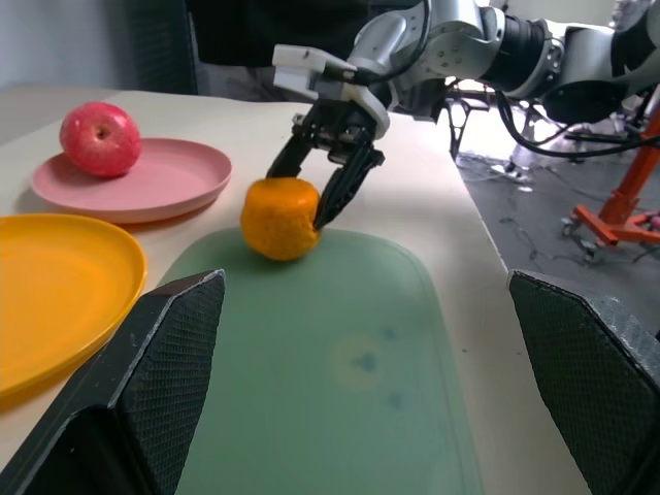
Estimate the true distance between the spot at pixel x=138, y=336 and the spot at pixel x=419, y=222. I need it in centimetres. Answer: Roughly 37.7 centimetres
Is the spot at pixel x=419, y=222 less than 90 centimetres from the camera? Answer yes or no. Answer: Yes
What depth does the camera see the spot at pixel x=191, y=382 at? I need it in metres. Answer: Roughly 0.079 metres
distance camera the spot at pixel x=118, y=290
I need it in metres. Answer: Roughly 0.292 metres
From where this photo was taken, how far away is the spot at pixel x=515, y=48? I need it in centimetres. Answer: Roughly 32.5 centimetres
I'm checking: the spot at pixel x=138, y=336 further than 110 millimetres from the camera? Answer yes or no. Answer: No
